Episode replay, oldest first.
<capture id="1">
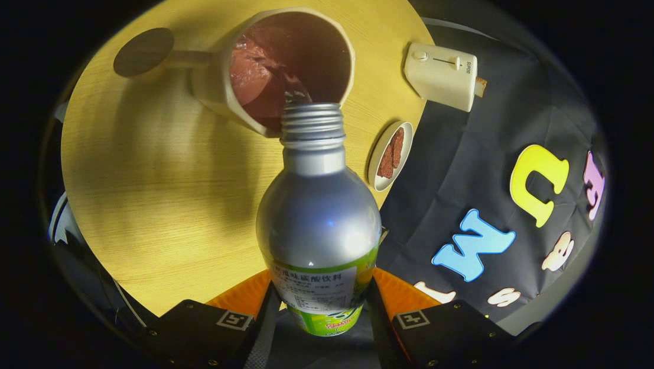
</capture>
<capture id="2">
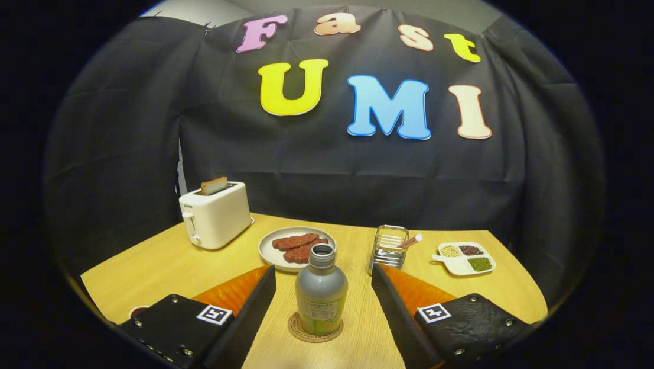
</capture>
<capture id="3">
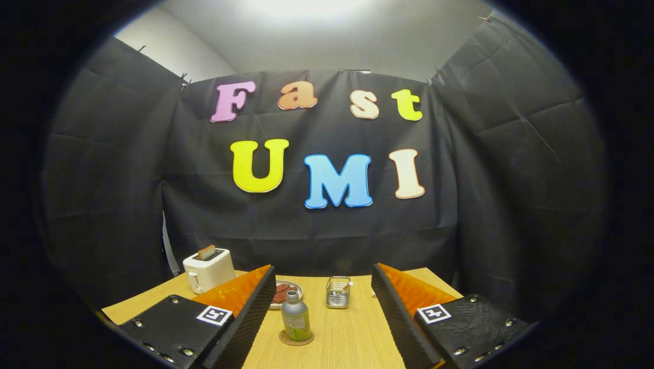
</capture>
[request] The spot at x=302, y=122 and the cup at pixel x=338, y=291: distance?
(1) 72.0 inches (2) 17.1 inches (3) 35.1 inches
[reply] 3
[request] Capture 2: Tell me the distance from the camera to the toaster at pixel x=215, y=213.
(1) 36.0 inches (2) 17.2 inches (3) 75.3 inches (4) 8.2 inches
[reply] 2
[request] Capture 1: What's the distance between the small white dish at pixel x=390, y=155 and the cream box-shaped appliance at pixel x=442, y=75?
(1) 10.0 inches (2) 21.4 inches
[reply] 1
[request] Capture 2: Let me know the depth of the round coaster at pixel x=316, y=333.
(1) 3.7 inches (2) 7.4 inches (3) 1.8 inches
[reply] 2
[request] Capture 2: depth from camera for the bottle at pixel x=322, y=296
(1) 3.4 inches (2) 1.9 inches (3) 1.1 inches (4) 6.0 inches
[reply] 4
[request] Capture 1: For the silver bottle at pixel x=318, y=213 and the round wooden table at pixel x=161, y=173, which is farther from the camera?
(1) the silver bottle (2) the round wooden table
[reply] 2
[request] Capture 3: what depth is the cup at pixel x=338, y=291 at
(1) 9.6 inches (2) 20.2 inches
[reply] 2
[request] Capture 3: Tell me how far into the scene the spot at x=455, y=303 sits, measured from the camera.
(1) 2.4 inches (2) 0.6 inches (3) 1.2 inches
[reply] 1
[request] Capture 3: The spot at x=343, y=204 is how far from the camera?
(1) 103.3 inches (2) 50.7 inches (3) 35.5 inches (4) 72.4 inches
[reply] 3
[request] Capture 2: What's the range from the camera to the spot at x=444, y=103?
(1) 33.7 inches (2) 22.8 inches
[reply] 2
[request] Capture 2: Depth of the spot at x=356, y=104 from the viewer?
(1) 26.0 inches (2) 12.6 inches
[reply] 1
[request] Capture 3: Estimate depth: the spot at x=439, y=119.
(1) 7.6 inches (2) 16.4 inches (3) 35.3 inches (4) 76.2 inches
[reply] 3
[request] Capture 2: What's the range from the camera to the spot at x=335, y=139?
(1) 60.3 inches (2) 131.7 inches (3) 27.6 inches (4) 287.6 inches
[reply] 3
